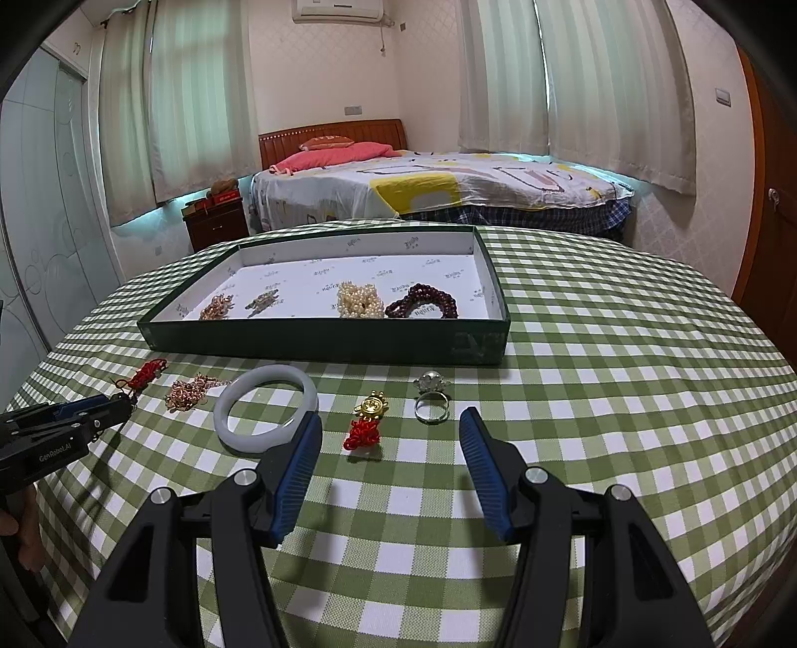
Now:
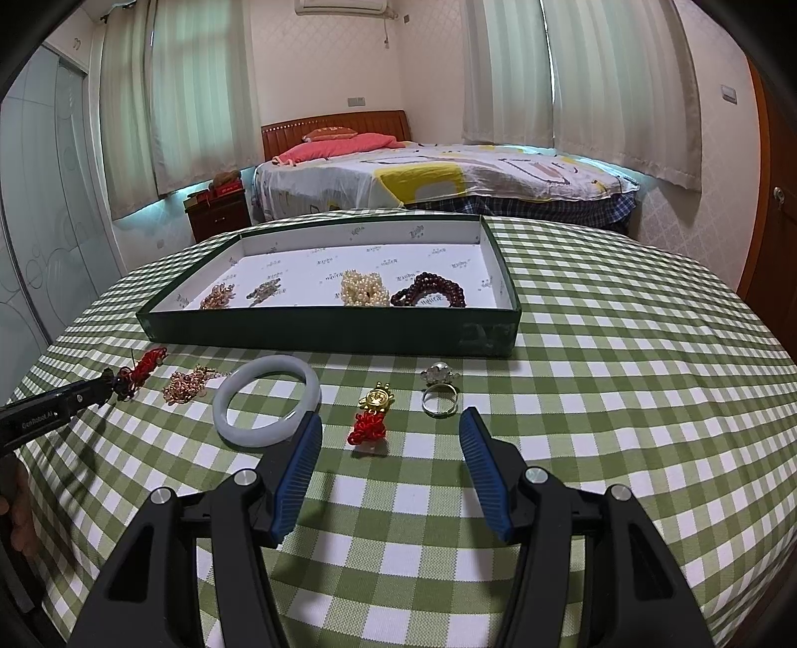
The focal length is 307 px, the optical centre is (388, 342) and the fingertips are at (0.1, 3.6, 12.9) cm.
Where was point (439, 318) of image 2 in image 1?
[432, 328]
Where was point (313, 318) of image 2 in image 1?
[310, 329]
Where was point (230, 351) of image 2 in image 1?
[230, 360]
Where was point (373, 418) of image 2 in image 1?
[368, 424]
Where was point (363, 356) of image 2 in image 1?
[358, 365]
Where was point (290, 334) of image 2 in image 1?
[288, 344]
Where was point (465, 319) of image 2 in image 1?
[457, 329]
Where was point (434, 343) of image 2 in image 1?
[427, 352]
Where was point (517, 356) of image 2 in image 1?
[507, 364]
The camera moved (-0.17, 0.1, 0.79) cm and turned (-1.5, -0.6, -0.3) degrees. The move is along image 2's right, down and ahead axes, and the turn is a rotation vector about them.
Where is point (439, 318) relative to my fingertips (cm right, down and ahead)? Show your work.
Match in image 1: (432, 328)
Lens distortion: small
With the camera's turn undone = (432, 328) rotated by (1.5, 0.6, 0.3) degrees = (435, 320)
Disparity in x = 435 - 439 = -4 px, too small to triangulate
Depth by eye ~ 17.5 cm
Right of the camera = (x - centre x) * depth / focal length = (439 - 388) * 17.5 / 307 = 2.9 cm
Down from the camera = (y - centre y) * depth / focal length = (318 - 342) * 17.5 / 307 = -1.4 cm
Offset = (right, down, depth) - fingertips = (2.9, -1.4, 17.5) - (0.1, 3.6, 12.9) = (2.8, -5.0, 4.6) cm
Between the fingers? no
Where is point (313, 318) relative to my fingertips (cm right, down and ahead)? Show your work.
Match in image 1: (310, 329)
Lens distortion: small
With the camera's turn undone = (310, 329) rotated by (1.5, 0.6, 0.3) degrees = (313, 321)
Disparity in y = 321 - 318 = 3 px, too small to triangulate
Depth by eye ~ 19.1 cm
Right of the camera = (x - centre x) * depth / focal length = (313 - 388) * 19.1 / 307 = -4.7 cm
Down from the camera = (y - centre y) * depth / focal length = (318 - 342) * 19.1 / 307 = -1.5 cm
Offset = (right, down, depth) - fingertips = (-4.7, -1.5, 19.1) - (0.1, 3.6, 12.9) = (-4.8, -5.1, 6.2) cm
Between the fingers? no
